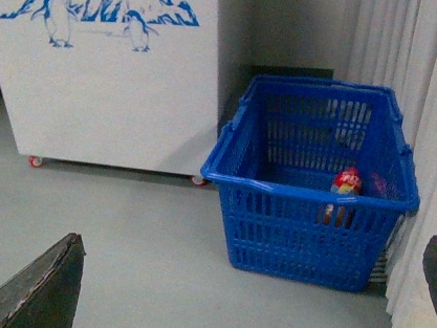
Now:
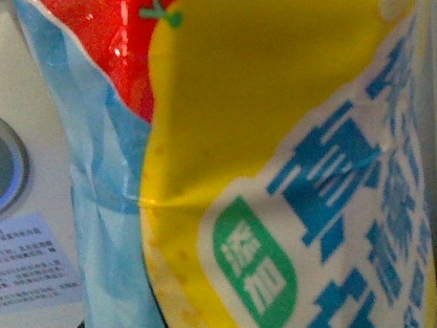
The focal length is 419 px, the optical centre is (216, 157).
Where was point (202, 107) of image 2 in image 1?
out of view
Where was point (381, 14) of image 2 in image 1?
out of view
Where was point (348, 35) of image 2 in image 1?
out of view
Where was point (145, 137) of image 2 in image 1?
out of view
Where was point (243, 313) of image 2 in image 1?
out of view
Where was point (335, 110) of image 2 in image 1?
out of view
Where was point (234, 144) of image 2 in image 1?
out of view
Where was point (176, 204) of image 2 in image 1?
out of view
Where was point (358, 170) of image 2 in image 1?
out of view
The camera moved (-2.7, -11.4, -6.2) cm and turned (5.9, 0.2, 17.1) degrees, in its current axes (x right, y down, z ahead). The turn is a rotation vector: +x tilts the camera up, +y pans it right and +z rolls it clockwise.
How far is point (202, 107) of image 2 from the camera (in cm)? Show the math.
Same point in image 1: out of view, so can't triangulate
Depth by eye ~ 6.0 cm
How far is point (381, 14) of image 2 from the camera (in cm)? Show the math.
Same point in image 1: out of view, so can't triangulate
Depth by eye ~ 6.2 cm
